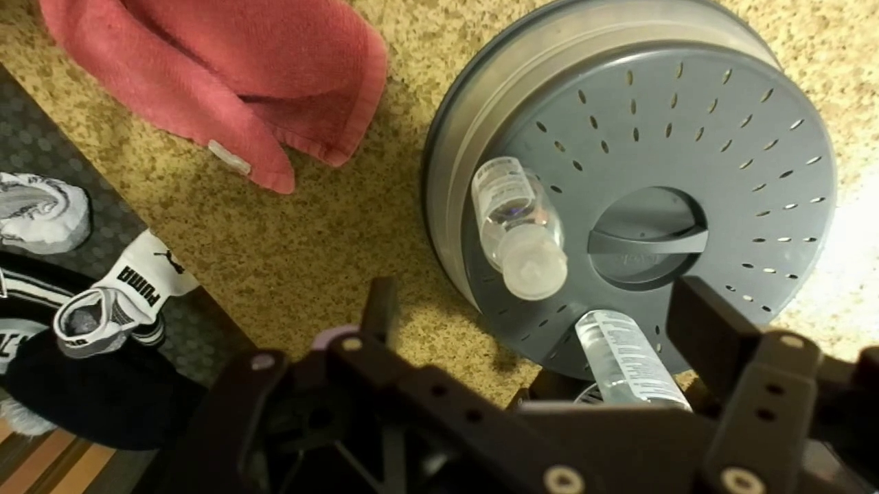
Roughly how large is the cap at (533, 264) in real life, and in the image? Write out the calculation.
Physical span ≈ 2.9 cm
Opposite edges: (524, 224), (542, 298)
Span in pixels = √((542 − 524)² + (298 − 224)²) = 76 px
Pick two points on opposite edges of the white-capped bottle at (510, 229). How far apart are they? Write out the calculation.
Physical span ≈ 3.4 cm
Opposite edges: (480, 236), (559, 220)
Span in pixels = √((559 − 480)² + (236 − 220)²) = 81 px
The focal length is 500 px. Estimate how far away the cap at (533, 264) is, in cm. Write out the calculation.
Distance from the camera = focal length × physical span / span in pixels = 500 × 2.9 / 76 = 19.1 cm
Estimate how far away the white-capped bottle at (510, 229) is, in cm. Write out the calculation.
Distance from the camera = focal length × physical span / span in pixels = 500 × 3.4 / 81 = 21.0 cm
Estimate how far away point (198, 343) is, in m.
0.63
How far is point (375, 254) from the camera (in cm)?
38.2
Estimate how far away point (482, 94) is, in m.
0.30
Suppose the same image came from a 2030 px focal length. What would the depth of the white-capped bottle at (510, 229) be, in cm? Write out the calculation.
Distance from the camera = focal length × physical span / span in pixels = 2030 × 3.4 / 81 = 85.2 cm
